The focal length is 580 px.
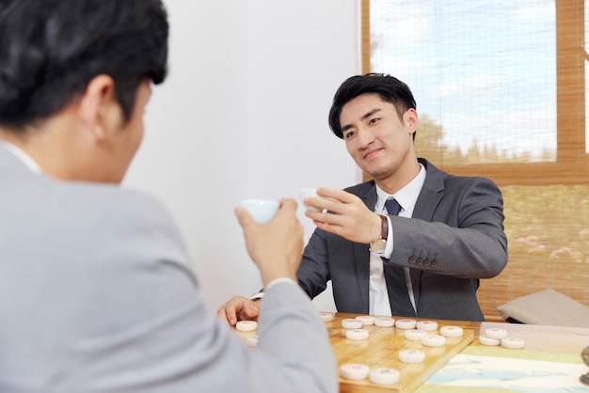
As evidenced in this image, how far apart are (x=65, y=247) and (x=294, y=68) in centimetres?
285

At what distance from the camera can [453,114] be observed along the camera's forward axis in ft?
10.4

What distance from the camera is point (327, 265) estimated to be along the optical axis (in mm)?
2227

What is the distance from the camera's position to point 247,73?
3.33 metres

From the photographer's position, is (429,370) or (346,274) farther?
(346,274)

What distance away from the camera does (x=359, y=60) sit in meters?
3.25

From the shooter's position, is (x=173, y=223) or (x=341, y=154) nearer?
(x=173, y=223)

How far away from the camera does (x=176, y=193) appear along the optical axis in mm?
2434

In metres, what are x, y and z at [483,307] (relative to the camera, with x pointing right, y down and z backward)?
(1.01, 0.60, -3.09)

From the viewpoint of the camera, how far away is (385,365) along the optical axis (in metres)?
1.06

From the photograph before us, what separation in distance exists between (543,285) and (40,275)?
2.92 meters

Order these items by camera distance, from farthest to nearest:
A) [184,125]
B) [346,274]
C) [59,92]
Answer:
1. [184,125]
2. [346,274]
3. [59,92]

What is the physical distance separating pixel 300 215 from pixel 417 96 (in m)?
0.94

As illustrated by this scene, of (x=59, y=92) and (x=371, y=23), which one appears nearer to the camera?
(x=59, y=92)

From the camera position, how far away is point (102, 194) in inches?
23.0

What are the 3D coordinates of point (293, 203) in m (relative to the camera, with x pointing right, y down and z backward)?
(0.00, 0.01, -0.98)

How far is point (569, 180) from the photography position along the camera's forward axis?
9.71 feet

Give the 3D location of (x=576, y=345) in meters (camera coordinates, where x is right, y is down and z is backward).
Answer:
(0.63, 0.33, -1.29)

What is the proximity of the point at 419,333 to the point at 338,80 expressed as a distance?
7.02 feet

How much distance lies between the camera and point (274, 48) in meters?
3.31

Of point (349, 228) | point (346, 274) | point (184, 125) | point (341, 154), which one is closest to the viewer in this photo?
point (349, 228)

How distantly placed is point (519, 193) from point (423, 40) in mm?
991

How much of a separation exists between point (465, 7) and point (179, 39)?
1.61 meters
